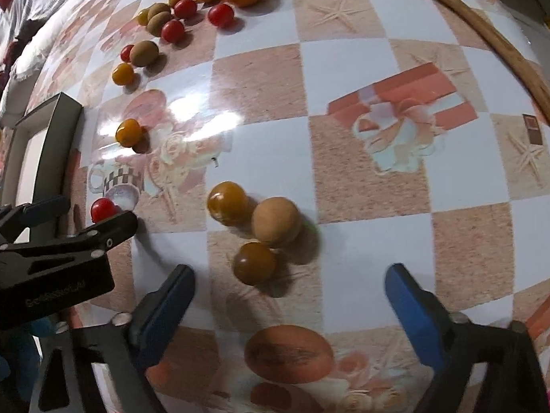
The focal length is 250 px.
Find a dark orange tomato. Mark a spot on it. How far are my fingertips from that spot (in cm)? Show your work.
Where the fingertips would meet: pixel (291, 267), depth ≈ 12.9 cm
Dark orange tomato: pixel (254, 263), depth ≈ 11.6 cm
Ahead = object depth - fingertip depth = 11.6 - 12.9 = -1.3 cm
Right of the fingertips ≈ -1.8 cm
Down from the fingertips ≈ -0.5 cm
Total distance = √(ahead² + right² + down²) = √((-1.3)² + (-1.8)² + (-0.5)²) = 2.3 cm
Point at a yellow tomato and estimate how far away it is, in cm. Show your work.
Pixel: (228, 203)
Edges: (223, 225), (238, 184)
Size in the image = √((238 - 223)² + (225 - 184)²) = 44 px
Actual size ≈ 2.3 cm
Distance = focal length × actual size / size in the image = 250 × 2.3 / 44 = 13.1 cm
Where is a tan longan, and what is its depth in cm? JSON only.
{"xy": [275, 221], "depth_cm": 11.4}
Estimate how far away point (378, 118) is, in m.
0.134
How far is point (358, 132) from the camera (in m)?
0.135
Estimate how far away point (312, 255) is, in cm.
13.0
